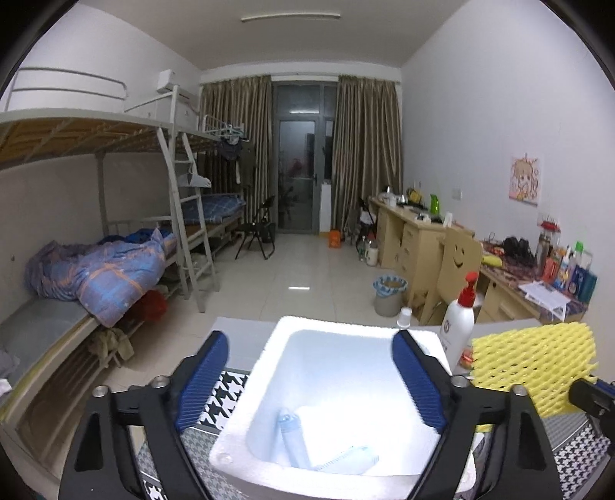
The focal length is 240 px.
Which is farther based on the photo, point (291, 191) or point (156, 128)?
point (291, 191)

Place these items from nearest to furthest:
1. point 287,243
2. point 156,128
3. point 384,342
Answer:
point 384,342
point 156,128
point 287,243

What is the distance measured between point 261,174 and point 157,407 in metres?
3.808

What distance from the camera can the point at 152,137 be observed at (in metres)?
1.515

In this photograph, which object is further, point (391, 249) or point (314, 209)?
point (314, 209)

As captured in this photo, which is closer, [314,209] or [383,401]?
[383,401]

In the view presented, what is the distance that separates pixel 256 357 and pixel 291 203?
12.038 feet

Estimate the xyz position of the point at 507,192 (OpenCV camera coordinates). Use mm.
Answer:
(1425, -537, 1196)

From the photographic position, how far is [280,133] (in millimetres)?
3421

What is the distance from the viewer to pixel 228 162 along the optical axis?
133.51 inches

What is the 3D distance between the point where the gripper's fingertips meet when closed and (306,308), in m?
1.818

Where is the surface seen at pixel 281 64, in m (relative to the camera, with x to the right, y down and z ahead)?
(-0.452, -3.335, 2.815)

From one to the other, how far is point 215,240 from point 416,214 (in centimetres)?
247.5

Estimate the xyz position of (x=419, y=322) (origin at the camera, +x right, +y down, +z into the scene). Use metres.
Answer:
(0.824, 0.409, 1.607)

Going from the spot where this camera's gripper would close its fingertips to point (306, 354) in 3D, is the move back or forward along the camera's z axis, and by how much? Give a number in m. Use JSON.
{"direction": "forward", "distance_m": 0.114}

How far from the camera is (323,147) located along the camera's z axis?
11.474 ft

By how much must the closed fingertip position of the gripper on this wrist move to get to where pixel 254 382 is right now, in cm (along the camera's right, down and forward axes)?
(-4.3, 5.6, 3.8)

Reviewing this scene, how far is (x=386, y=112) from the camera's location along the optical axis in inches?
120.75

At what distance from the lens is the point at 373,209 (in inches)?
128.04

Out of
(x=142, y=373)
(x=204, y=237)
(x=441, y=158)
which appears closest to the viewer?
(x=142, y=373)

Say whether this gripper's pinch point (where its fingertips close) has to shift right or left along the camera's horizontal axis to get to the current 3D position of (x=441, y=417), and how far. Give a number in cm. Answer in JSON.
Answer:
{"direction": "right", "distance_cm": 4.3}

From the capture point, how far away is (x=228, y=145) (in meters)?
2.434

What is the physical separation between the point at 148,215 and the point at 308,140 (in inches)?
104.93

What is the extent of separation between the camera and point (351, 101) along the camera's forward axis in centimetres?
303.0

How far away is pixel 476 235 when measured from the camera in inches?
64.11

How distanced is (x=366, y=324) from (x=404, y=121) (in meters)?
3.251

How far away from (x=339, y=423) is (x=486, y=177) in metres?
2.046
